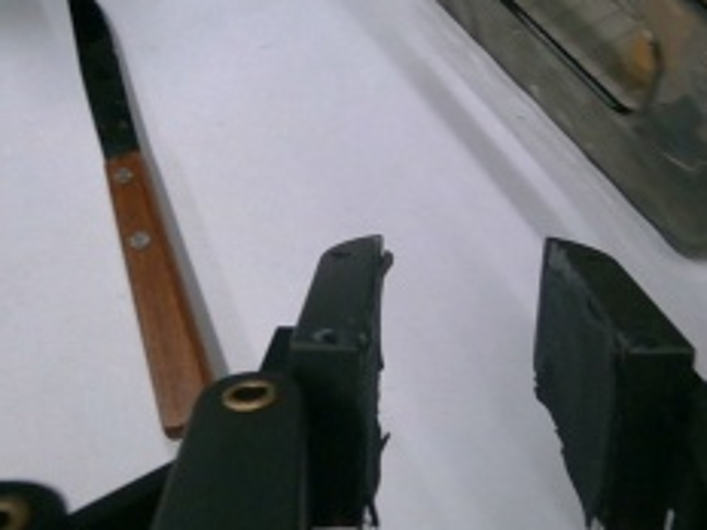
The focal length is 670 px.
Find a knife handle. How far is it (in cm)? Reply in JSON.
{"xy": [166, 312], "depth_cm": 19.0}
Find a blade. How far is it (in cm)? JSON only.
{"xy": [99, 53], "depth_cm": 25.2}
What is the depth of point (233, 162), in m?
0.224
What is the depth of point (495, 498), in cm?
16.4
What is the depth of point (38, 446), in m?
0.184
